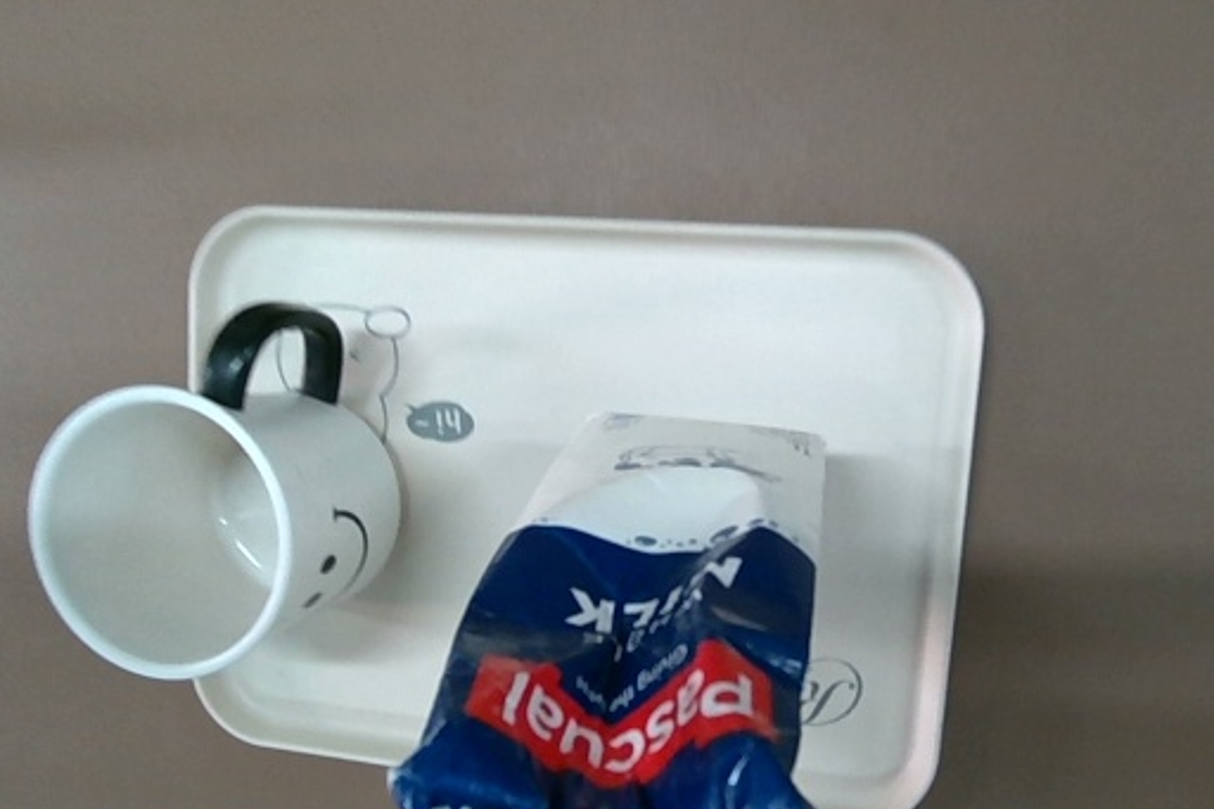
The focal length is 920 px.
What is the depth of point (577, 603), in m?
0.14
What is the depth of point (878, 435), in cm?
33.3
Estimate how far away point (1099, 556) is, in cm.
32.8
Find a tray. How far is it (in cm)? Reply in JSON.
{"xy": [496, 330], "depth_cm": 35.5}
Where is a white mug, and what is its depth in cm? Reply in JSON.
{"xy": [200, 520], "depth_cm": 35.3}
